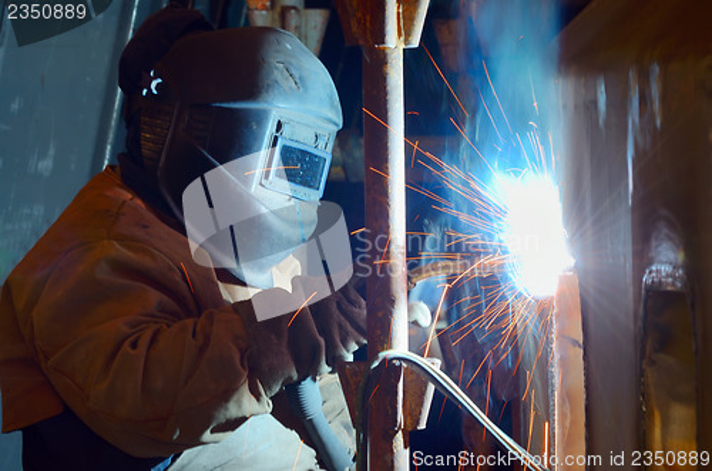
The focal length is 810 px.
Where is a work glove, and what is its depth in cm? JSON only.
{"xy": [305, 339], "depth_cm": 87.5}
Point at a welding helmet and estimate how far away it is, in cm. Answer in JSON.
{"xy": [241, 141], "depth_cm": 103.2}
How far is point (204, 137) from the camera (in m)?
1.03
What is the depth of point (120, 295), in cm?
88.7
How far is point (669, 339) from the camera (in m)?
0.63
